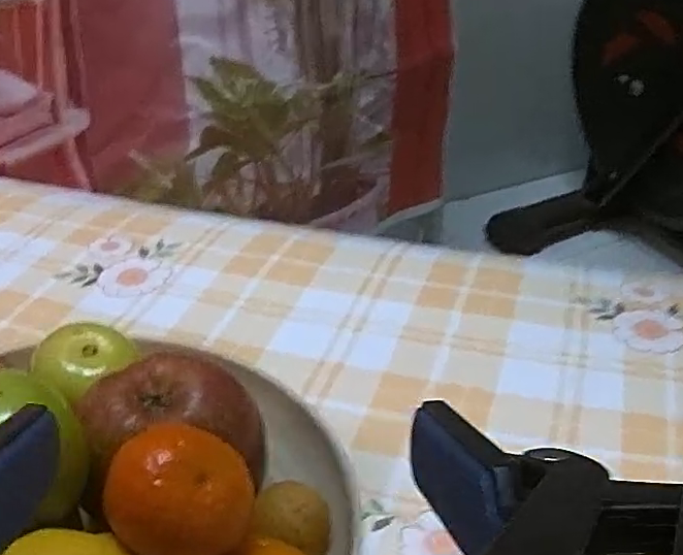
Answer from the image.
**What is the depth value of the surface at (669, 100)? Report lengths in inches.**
46.3 in

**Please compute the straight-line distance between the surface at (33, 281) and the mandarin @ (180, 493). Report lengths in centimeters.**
25.1 cm

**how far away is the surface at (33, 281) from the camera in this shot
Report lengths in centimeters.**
40.0 cm

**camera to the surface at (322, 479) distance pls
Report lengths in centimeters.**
25.2 cm

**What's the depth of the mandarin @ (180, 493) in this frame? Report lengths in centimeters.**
19.1 cm

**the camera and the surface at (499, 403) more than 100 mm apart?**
yes

